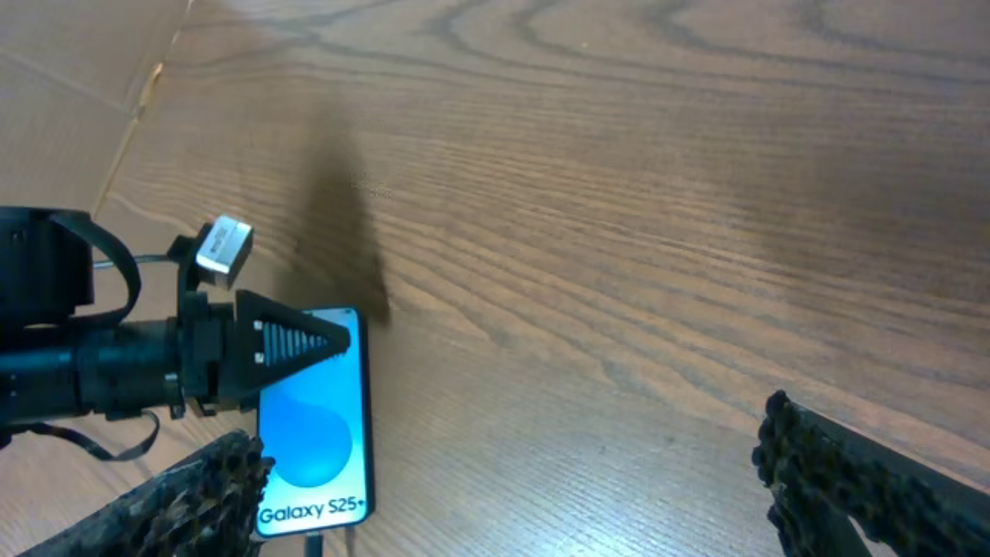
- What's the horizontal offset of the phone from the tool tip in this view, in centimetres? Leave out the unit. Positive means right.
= -12.5
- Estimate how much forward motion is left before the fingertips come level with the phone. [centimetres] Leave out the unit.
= 20.9
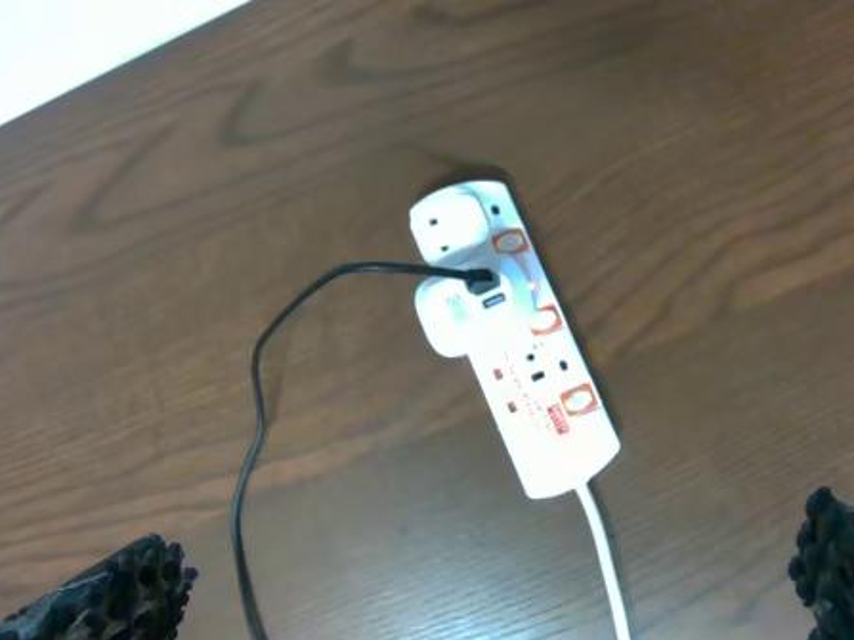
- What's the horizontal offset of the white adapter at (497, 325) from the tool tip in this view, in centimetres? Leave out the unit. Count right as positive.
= +1.8
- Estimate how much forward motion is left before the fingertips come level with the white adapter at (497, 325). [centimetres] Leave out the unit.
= 26.3
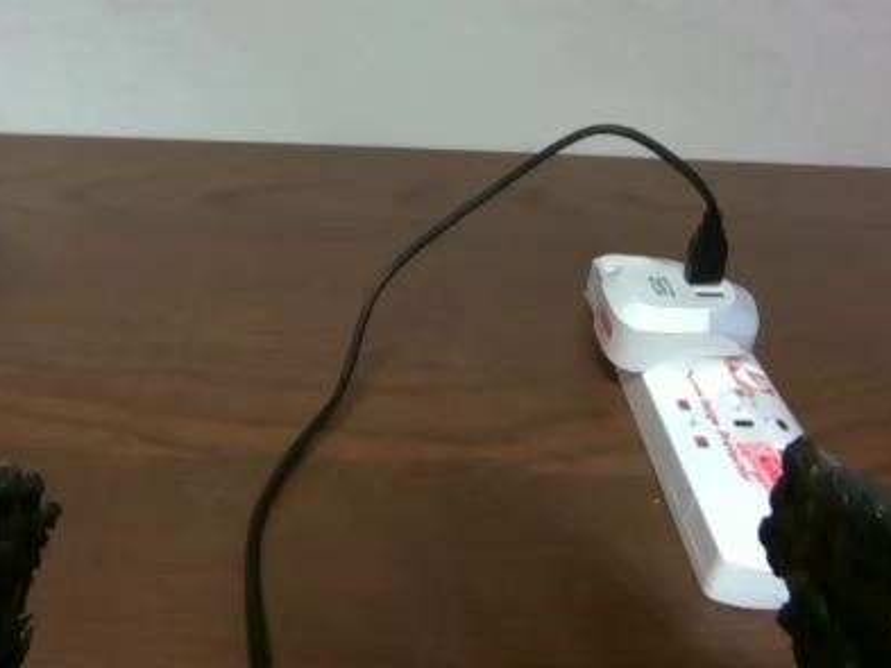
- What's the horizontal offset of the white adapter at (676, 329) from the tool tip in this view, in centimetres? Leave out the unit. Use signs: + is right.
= +12.9
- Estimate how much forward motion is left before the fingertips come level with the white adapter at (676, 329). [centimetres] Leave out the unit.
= 21.5
